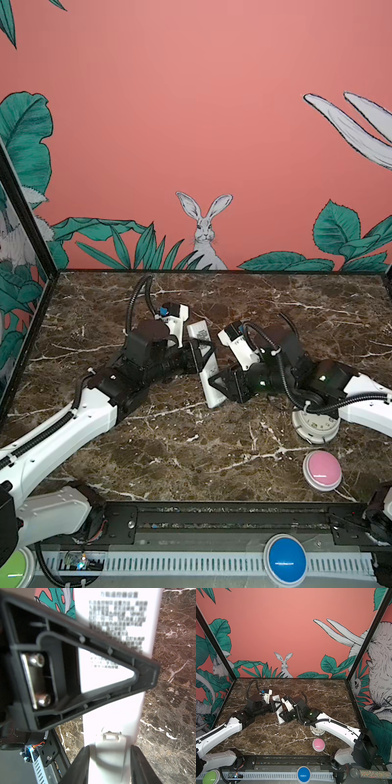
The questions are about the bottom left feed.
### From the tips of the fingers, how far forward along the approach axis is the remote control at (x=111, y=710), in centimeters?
0.6 cm

